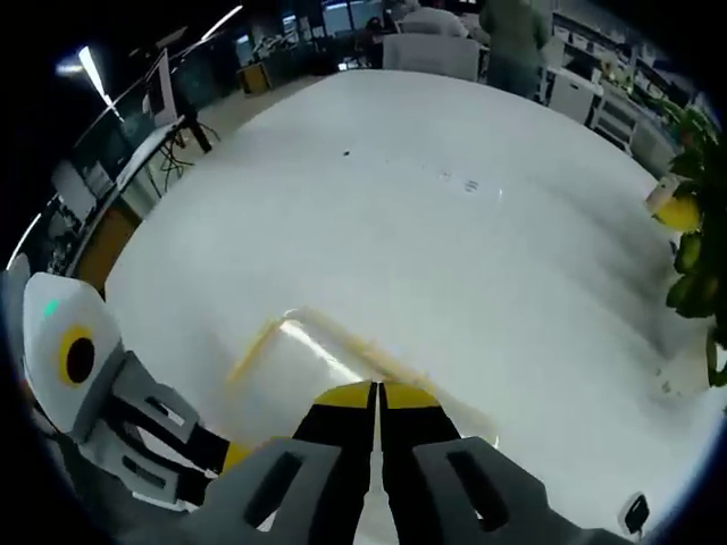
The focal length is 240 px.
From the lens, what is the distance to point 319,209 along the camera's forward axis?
1.001 ft

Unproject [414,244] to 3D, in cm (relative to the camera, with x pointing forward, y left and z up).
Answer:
(25.9, -4.4, 3.5)

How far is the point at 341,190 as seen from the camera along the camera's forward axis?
319 mm

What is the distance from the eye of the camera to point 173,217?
1.248 feet

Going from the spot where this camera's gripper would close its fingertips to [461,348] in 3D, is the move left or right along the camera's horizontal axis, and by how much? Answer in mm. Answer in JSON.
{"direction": "right", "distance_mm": 68}

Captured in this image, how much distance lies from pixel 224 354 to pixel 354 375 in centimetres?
15.3

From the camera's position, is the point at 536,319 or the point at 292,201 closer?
the point at 536,319

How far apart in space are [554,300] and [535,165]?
10.09 inches

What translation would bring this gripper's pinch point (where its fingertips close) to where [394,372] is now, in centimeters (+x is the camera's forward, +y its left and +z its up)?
(7.1, -0.7, -2.9)

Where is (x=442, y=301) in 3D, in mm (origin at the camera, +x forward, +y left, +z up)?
(225, -66, -24)

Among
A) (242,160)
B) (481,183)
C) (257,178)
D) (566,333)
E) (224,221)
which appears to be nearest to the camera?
(566,333)

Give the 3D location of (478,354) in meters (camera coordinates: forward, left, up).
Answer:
(0.195, -0.095, -0.071)

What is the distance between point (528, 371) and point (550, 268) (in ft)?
0.40

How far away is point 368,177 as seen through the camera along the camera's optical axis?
1.065ft

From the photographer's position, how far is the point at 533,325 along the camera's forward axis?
7.80 inches

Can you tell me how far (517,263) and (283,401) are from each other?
28.1 centimetres

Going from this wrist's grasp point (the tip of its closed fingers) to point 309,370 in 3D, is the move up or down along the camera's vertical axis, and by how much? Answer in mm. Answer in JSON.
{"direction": "down", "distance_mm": 33}

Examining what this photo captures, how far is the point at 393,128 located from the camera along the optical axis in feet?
1.29

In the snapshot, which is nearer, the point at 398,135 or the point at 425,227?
the point at 425,227

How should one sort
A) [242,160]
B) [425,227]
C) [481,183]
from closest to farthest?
1. [425,227]
2. [481,183]
3. [242,160]

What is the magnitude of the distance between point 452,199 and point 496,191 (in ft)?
0.23

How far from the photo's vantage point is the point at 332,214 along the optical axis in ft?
0.98

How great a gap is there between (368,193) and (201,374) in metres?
0.31

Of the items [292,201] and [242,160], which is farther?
[242,160]

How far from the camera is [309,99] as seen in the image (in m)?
0.57

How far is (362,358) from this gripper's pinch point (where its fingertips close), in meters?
0.09

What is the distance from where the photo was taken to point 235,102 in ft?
11.55
